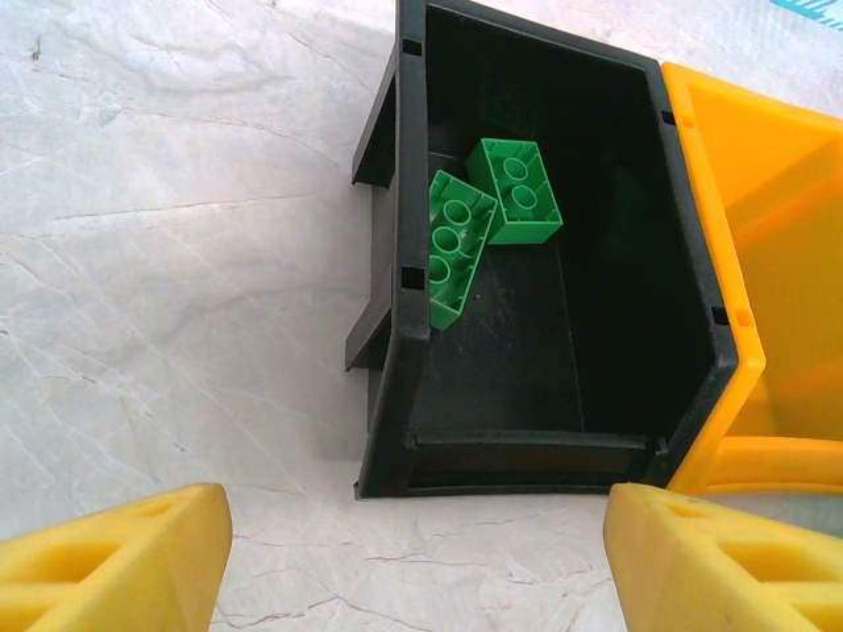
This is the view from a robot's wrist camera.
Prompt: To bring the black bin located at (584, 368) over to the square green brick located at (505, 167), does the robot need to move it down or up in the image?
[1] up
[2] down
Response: [1] up

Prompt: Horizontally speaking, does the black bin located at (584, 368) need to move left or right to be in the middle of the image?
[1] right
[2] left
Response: [2] left

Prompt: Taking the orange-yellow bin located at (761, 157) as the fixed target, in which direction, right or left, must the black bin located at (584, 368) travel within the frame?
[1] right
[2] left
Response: [1] right

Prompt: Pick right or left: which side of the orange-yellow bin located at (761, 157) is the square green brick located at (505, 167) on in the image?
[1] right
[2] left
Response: [2] left

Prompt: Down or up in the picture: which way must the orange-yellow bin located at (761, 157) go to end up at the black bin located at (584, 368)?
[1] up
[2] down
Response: [2] down

